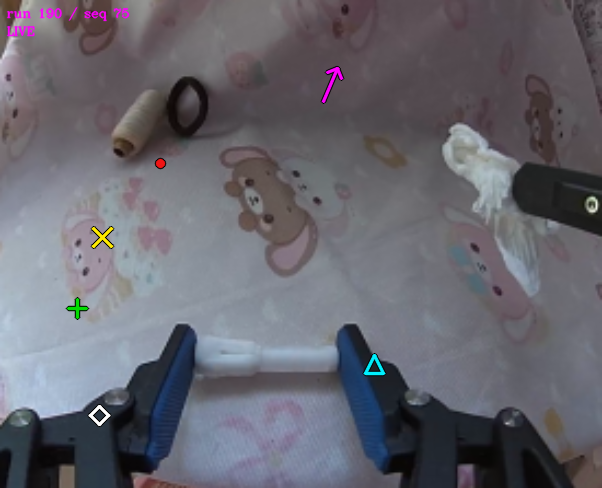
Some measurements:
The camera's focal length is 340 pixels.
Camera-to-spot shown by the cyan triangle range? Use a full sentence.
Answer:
Judging by eye, the spot shown by the cyan triangle is 9.6 centimeters from the camera.
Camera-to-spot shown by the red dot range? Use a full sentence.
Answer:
The spot shown by the red dot lies at roughly 19.8 centimeters from the camera.
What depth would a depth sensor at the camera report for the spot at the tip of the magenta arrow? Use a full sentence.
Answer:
The z-distance from the camera to the spot at the tip of the magenta arrow is 20.5 centimeters.
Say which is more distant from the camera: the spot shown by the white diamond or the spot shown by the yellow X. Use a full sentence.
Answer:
Comparing the spot shown by the yellow X and the spot shown by the white diamond, the more distant object is the spot shown by the yellow X.
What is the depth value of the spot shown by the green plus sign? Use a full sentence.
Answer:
Measured from the camera, the spot shown by the green plus sign is 13.0 centimeters away.
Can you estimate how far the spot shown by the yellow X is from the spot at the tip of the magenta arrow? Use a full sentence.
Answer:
The vector from the spot at the tip of the magenta arrow to the spot shown by the yellow X has a length of 18.0 centimeters.
